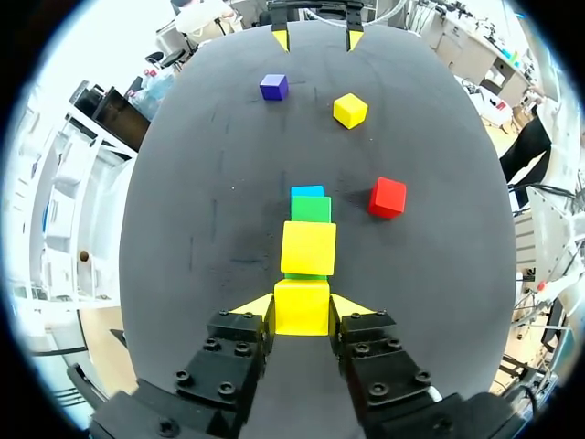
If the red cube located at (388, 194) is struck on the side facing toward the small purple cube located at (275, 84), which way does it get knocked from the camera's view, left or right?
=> Right.
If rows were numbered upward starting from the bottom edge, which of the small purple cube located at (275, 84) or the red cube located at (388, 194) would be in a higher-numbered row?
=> The small purple cube.
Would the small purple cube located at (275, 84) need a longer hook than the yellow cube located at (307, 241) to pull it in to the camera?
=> Yes.
